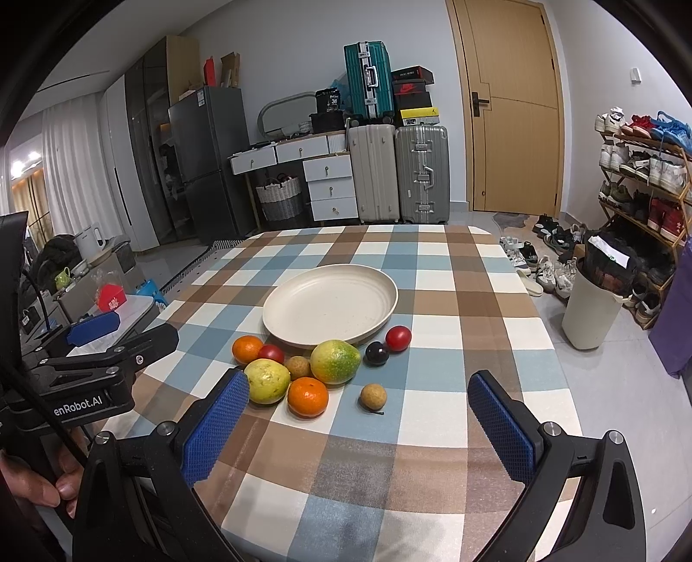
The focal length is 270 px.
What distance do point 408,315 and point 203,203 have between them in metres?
2.368

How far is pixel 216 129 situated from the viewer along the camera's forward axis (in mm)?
1610

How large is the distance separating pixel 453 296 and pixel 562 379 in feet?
0.687

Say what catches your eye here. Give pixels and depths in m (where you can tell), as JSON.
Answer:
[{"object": "yellow pear", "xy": [267, 381], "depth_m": 0.244}, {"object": "green-yellow fruit", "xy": [335, 362], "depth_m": 0.259}, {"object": "cream plate", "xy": [329, 304], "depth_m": 0.406}, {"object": "white bin", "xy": [590, 309]}]

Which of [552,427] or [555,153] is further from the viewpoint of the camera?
[555,153]

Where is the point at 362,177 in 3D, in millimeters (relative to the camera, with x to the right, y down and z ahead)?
(22, -846, 1700)

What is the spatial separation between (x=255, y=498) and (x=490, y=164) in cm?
247.3

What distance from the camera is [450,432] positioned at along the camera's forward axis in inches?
8.60

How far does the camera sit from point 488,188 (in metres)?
1.992

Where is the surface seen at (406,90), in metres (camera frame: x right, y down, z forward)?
(0.326, -1.446, 1.397)

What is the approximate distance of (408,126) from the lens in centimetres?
148.6

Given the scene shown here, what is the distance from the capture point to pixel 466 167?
76.13 inches

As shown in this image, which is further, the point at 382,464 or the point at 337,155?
the point at 337,155

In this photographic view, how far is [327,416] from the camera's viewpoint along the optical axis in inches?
9.84

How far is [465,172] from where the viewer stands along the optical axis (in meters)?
1.962

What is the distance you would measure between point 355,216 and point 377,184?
0.307 m

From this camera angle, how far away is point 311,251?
23.52 inches
